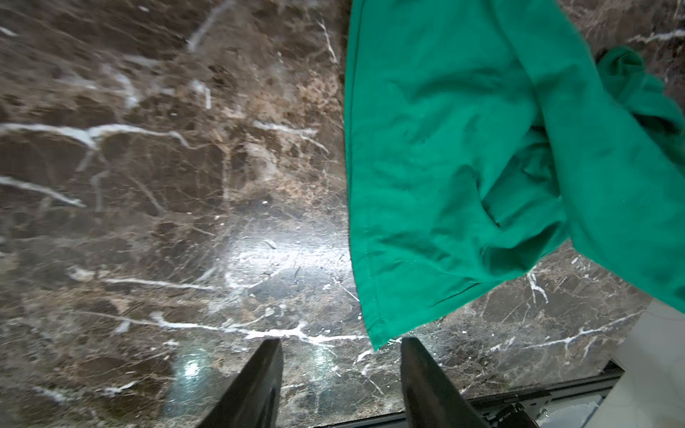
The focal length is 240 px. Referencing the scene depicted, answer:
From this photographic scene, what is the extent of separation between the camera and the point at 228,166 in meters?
0.19

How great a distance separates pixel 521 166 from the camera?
23.5cm

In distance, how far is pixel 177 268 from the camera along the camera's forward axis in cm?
20.5

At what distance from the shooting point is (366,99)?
19.0 centimetres

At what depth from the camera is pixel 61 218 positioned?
0.563 feet

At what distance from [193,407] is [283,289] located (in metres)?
0.17

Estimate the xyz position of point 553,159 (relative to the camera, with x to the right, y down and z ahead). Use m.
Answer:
(0.203, -0.049, 0.228)

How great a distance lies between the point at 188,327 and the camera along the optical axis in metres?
0.23

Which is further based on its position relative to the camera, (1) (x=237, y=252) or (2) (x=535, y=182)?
(2) (x=535, y=182)

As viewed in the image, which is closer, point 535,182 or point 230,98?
point 230,98

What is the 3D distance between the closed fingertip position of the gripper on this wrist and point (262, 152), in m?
0.15

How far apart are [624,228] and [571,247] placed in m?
0.14

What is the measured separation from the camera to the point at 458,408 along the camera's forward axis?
0.199 feet

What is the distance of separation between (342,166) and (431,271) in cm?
15.5

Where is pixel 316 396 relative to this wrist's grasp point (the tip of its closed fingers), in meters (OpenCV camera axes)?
(-0.030, 0.168, 0.211)

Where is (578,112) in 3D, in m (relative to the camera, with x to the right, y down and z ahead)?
(0.186, -0.074, 0.186)

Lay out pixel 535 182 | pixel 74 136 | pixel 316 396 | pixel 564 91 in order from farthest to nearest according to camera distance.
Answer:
pixel 316 396
pixel 535 182
pixel 564 91
pixel 74 136

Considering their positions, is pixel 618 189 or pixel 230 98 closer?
pixel 230 98

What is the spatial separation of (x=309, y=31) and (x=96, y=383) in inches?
13.63

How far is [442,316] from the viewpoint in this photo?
0.30 meters

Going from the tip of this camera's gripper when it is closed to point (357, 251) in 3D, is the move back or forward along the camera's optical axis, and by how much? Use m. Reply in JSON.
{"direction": "forward", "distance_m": 0.144}

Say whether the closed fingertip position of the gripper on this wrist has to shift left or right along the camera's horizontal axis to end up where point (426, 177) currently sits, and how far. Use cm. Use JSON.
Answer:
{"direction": "right", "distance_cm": 8.1}

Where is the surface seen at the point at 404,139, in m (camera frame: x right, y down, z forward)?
(0.056, -0.061, 0.209)

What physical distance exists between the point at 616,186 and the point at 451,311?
7.55 inches

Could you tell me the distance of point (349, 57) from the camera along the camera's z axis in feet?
0.58

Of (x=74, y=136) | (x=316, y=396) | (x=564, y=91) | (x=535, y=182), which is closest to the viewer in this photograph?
(x=74, y=136)

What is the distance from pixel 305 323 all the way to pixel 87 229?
198 millimetres
